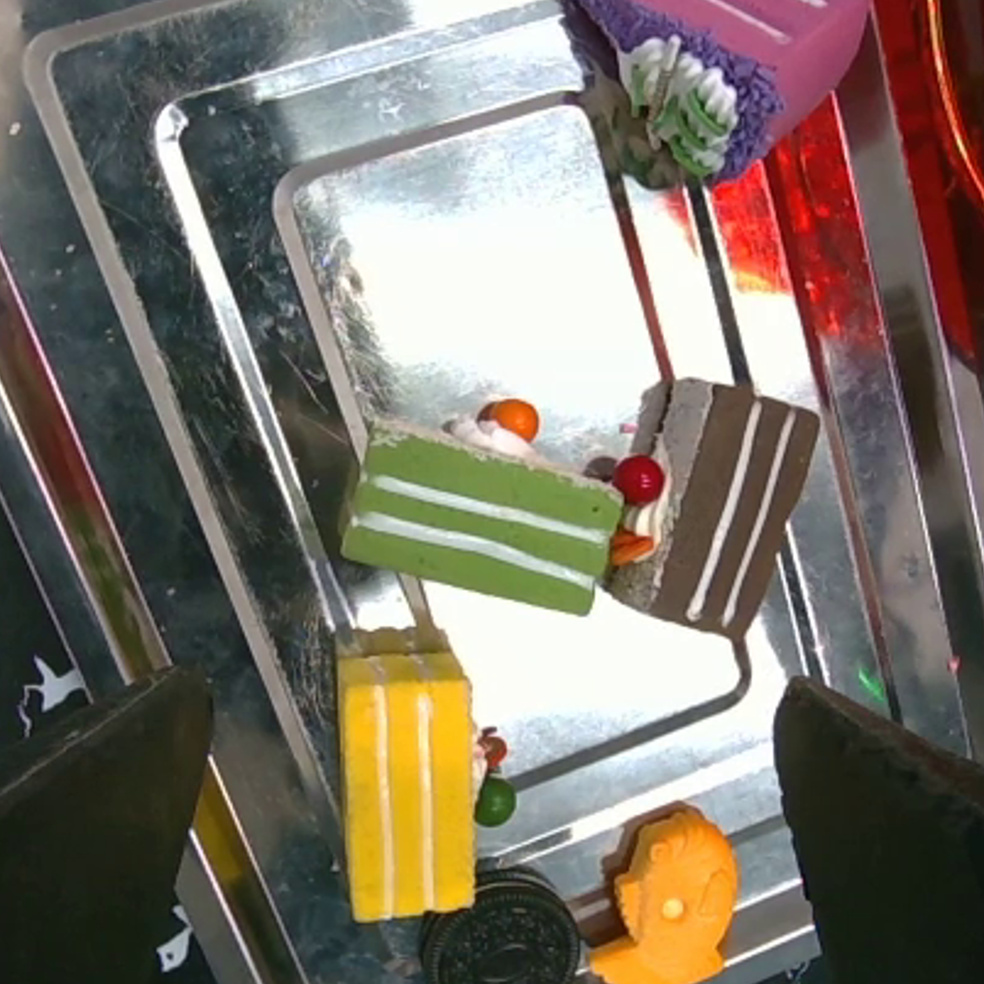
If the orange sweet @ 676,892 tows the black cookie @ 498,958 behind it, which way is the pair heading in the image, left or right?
right
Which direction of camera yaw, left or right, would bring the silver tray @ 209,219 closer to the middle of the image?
left
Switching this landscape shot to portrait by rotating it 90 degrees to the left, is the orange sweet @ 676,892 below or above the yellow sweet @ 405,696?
above
